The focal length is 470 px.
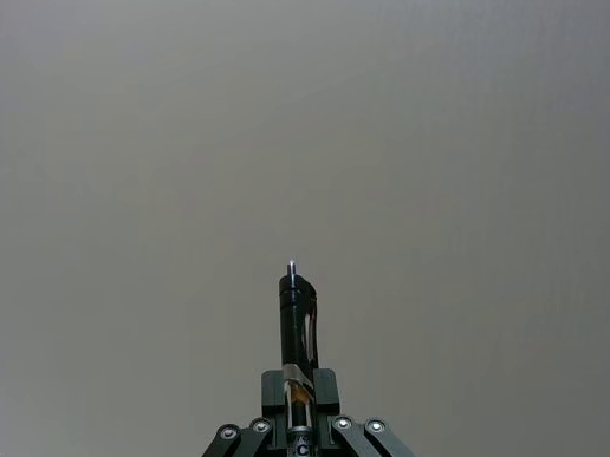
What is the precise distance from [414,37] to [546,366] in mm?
220

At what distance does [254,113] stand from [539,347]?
0.249 metres

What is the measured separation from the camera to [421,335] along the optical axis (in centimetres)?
29.5

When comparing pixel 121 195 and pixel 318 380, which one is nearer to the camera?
pixel 318 380

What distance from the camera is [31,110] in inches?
17.74

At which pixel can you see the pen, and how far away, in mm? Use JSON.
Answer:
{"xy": [298, 330], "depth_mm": 163}

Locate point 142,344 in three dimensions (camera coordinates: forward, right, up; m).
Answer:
(0.378, -0.135, -0.096)

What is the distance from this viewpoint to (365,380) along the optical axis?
1.003 feet

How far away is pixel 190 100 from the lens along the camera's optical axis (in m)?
0.379

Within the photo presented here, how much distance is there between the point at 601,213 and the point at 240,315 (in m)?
0.240

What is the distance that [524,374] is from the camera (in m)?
0.270

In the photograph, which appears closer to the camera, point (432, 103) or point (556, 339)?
point (556, 339)

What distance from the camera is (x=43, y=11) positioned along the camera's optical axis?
0.455 metres

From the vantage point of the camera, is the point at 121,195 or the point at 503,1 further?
the point at 121,195

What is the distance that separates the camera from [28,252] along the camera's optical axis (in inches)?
17.19

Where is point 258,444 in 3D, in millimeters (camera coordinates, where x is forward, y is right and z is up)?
(130, -13, -62)

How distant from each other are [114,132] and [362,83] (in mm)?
225

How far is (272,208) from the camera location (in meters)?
0.343
